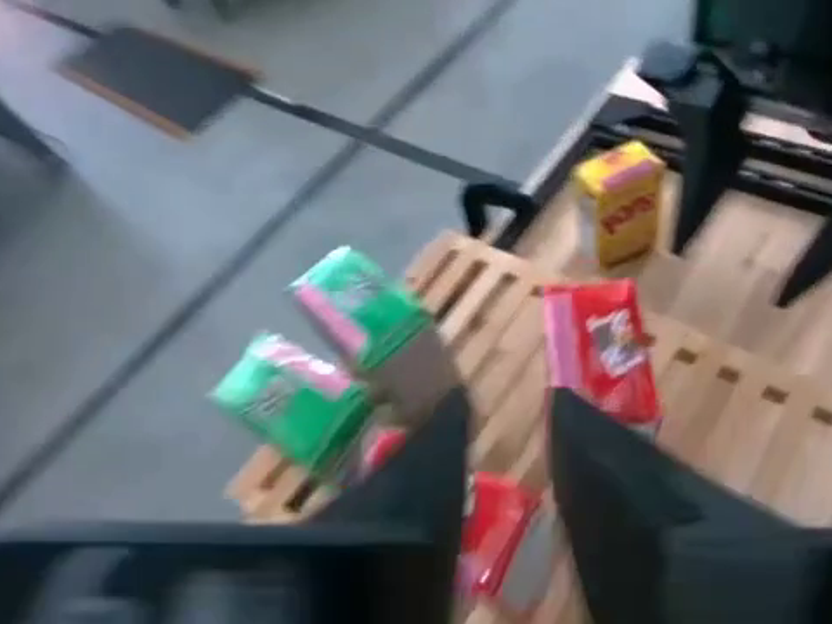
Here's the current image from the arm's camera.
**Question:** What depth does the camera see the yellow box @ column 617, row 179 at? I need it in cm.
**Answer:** Maybe 51.7 cm.

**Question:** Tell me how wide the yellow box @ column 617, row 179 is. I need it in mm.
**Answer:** Around 78 mm, I'd say.

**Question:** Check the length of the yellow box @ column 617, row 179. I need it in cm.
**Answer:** close to 11.8 cm

